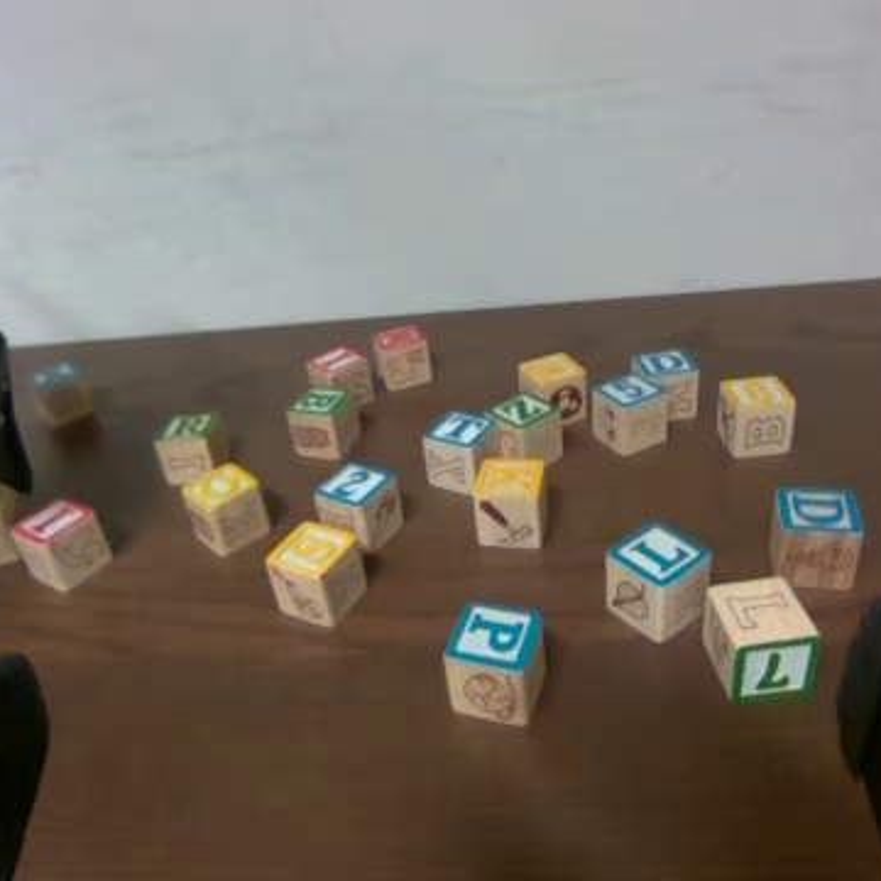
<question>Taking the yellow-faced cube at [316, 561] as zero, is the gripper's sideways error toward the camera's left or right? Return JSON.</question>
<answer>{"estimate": "right"}</answer>
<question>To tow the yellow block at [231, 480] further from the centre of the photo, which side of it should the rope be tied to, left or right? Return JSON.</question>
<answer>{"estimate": "left"}</answer>
